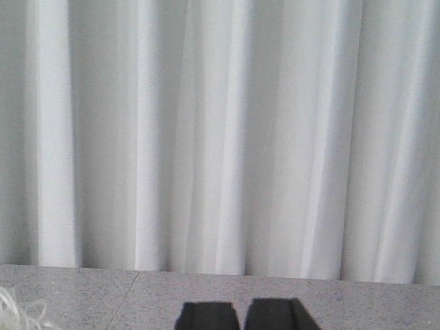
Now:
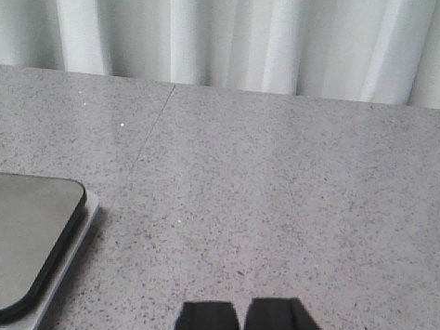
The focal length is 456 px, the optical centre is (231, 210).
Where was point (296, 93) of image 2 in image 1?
[245, 274]
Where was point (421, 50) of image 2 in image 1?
[342, 235]
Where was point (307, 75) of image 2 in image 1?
[253, 259]
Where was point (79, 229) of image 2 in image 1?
out of view
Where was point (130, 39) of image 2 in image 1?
[100, 236]
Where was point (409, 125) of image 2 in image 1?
[343, 296]
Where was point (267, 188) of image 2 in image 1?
out of view
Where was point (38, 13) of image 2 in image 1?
[20, 219]
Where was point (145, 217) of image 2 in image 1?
out of view
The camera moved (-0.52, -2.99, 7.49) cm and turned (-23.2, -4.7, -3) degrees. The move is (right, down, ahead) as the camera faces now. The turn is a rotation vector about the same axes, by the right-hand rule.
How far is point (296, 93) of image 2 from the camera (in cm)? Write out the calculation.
In image 1: (245, 274)
Lens distortion: small
Without the rotation = (245, 274) rotated by (23.2, 4.7, 3) degrees = (286, 88)
Shift in x = 286 − 296 = -10 px
Pixels from centre = 286 − 231 = 55 px
Depth = (focal length × move right − pixels from centre × move ahead) ÷ shift = (456 × (-0.52) − 55 × 7.49) ÷ (-10) = (-237.12 − 411.95) ÷ (-10) = -649.07 ÷ (-10) = 64.9 cm
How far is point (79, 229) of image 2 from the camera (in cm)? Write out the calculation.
In image 1: out of view, so can't triangulate
Estimated depth ≈ 35.8 cm
